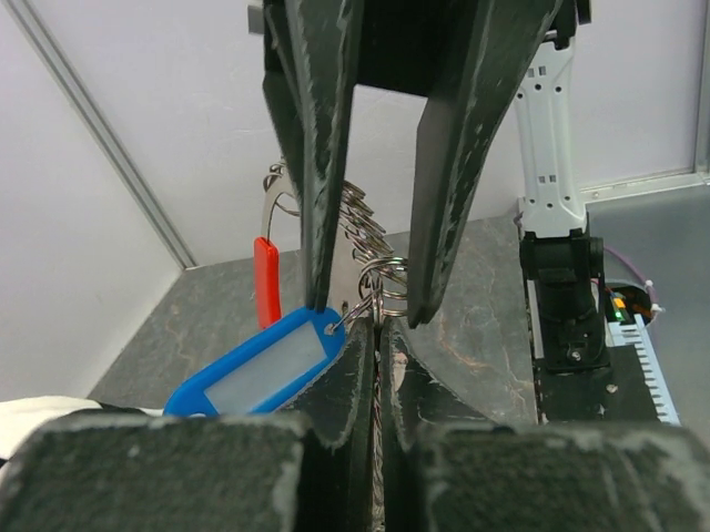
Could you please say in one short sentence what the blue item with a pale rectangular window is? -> It is a key tag.
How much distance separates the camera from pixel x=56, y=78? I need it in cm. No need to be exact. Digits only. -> 87
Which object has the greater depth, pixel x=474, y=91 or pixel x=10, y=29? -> pixel x=10, y=29
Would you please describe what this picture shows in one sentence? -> Dark gripper fingers are around a bunch of metal rings with a blue tag and a red-ended item attached, above a grey surface with a white and black robot arm on the right.
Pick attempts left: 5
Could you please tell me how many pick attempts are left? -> There are 5 pick attempts left.
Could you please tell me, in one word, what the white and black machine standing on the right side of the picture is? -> Robot
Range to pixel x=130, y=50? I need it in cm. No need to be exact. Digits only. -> 84
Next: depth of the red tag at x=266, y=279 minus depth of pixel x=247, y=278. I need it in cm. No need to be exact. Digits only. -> -73
